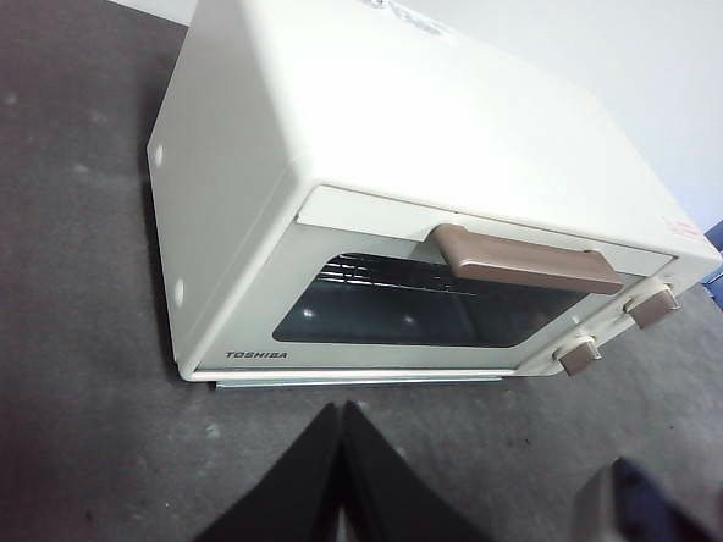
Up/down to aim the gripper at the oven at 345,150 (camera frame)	Up.
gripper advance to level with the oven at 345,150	14 cm.
